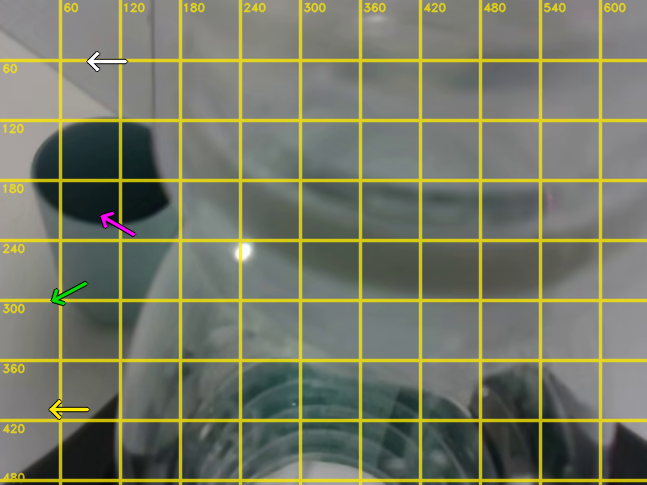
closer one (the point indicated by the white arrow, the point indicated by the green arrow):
The point indicated by the green arrow
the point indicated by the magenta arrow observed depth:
35.0 cm
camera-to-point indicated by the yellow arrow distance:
31.7 cm
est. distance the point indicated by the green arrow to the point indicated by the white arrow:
20.0 cm
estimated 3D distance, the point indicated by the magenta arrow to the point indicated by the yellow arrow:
10.7 cm
